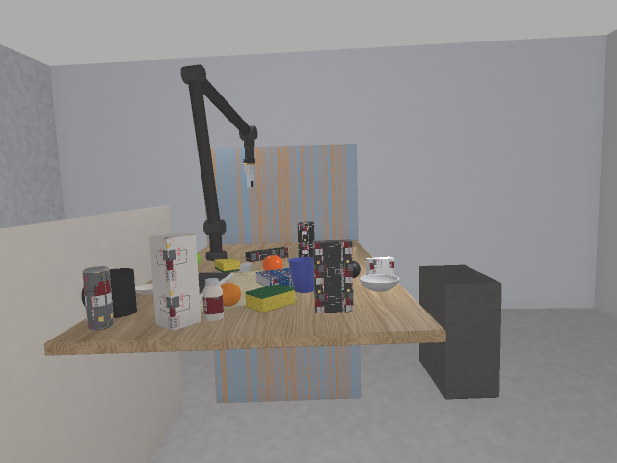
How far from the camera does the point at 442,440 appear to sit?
192.9 cm

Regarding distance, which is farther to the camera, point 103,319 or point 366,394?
point 366,394

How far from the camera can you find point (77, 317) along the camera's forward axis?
4.294 feet

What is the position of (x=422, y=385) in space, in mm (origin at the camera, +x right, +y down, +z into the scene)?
(701, 944, 2463)

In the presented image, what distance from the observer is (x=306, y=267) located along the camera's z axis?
112.3 cm

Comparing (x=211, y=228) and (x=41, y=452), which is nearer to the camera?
(x=41, y=452)

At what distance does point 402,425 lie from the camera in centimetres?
205.5

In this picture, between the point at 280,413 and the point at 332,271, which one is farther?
the point at 280,413

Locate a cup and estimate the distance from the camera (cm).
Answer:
[302, 274], 112.8 cm

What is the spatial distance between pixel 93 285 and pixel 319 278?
498 millimetres

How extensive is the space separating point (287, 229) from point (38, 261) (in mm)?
1274

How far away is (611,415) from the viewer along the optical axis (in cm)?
209.1

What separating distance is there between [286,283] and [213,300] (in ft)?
1.068

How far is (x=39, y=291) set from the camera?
1.125 m

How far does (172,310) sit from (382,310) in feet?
1.577

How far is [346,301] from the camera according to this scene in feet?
3.132

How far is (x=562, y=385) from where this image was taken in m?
2.412

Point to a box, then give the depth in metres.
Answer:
(262, 254), 1.679 metres

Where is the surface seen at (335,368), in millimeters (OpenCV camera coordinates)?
(153, 790, 2310)

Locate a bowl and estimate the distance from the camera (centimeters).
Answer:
(379, 278), 119.9 centimeters
